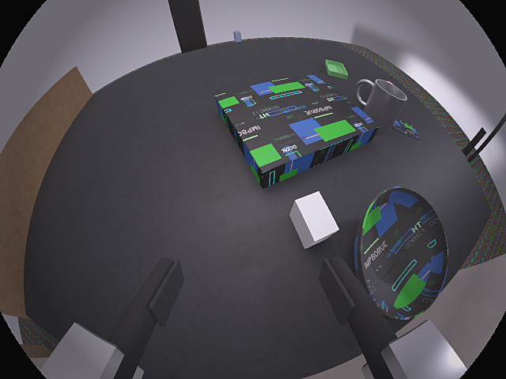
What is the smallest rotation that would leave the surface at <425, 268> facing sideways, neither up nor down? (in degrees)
51
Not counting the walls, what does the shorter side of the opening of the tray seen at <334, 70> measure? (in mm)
54
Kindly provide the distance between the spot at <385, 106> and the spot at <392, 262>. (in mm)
252
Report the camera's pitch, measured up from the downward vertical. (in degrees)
29
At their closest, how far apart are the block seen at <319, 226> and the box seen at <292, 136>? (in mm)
46
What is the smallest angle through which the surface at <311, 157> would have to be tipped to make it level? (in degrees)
89
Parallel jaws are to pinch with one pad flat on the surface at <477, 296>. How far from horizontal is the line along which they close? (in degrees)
0
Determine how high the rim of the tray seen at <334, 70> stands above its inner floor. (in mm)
13
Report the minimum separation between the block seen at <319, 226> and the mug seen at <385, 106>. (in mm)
225
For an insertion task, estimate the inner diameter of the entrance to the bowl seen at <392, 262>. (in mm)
149
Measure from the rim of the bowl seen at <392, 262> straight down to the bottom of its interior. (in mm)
45
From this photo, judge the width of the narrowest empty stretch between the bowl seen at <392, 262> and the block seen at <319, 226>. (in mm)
22
